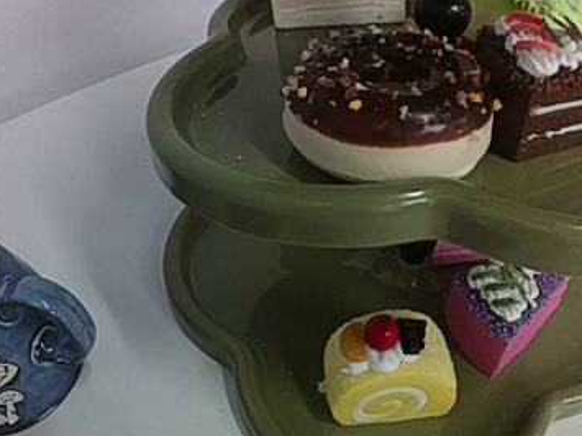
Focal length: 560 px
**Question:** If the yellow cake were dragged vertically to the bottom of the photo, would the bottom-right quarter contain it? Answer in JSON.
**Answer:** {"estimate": "yes"}

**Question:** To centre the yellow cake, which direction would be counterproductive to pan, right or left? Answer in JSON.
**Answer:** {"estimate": "left"}

